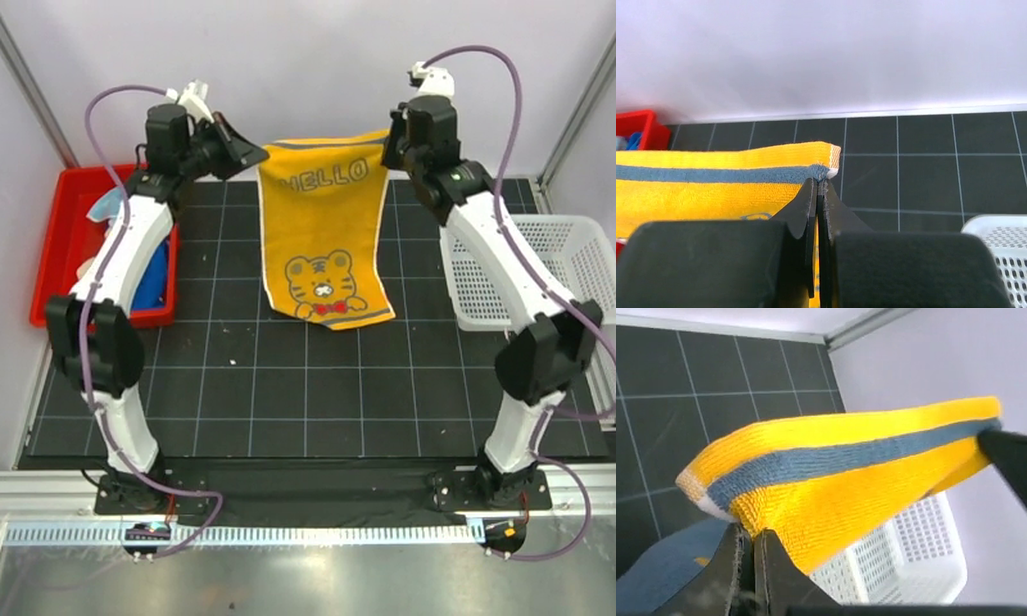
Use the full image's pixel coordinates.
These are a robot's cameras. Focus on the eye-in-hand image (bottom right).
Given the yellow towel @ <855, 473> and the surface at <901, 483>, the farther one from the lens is the surface at <901, 483>.
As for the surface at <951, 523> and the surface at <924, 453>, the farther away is the surface at <951, 523>.
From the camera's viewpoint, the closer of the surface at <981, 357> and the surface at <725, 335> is the surface at <725, 335>.
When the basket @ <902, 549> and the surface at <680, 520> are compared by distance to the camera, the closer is the surface at <680, 520>.
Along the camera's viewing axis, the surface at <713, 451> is 0.144 m out.
